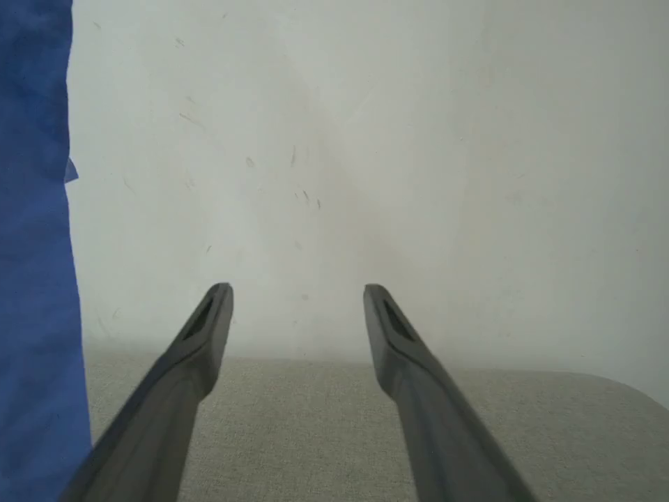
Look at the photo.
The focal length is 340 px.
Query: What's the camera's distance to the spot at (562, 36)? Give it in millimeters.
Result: 395 mm
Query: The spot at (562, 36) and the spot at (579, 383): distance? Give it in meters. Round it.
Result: 0.40 m
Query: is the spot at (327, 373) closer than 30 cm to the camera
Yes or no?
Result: no
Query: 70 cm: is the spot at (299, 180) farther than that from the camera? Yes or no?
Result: no
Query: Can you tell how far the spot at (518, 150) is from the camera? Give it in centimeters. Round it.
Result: 44 cm
